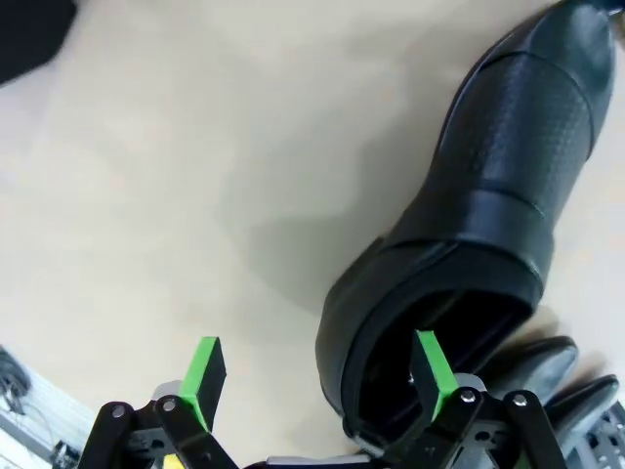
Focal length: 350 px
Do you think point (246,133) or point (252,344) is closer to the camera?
point (246,133)
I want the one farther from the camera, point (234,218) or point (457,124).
point (234,218)
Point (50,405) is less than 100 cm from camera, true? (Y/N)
Y
